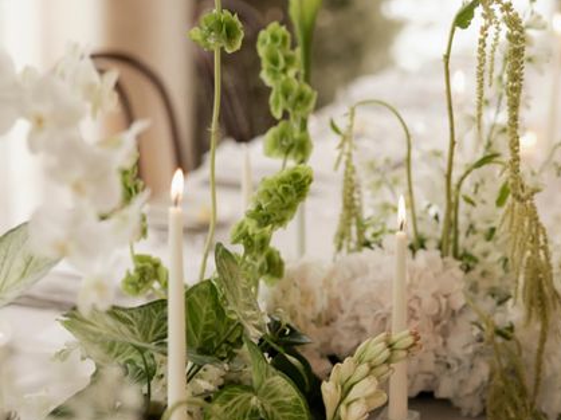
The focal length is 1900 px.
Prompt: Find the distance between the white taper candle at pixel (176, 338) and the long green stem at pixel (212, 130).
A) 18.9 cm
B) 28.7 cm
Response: B) 28.7 cm

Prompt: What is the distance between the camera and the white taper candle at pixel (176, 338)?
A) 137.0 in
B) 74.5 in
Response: B) 74.5 in

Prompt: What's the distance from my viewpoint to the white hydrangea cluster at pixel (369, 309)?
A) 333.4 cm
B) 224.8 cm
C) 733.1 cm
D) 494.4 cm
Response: B) 224.8 cm

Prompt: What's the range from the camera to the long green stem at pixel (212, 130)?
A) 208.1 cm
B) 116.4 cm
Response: A) 208.1 cm

